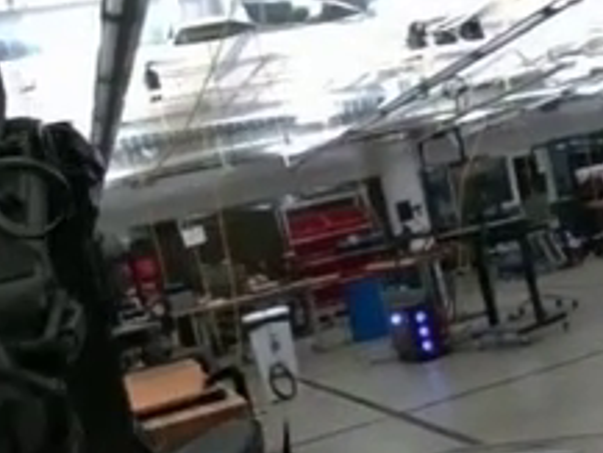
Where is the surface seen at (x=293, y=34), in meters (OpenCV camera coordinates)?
(-0.028, -1.166, 5.696)

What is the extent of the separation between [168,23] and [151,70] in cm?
31.0

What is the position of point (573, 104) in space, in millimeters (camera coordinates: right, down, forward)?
(1798, -807, 5839)

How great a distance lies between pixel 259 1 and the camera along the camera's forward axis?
557.1 cm

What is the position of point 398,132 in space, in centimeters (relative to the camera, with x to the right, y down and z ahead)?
(64.8, -61.0, 591.1)

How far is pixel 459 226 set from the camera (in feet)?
19.330

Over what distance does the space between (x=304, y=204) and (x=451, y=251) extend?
3.398 ft

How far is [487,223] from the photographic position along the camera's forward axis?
5817 mm

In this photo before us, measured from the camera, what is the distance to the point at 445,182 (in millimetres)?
5890

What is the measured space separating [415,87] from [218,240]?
5.156 ft

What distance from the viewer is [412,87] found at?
227.60 inches

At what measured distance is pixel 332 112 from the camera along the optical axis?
5835mm

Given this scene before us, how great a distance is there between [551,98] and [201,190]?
231.3 cm

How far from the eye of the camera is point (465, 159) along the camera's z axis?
577.8cm

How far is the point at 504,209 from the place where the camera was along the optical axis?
5.833 m

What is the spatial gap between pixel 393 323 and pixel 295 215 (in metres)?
0.984

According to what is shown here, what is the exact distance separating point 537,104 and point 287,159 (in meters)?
1.652

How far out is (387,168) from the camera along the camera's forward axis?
5945 millimetres
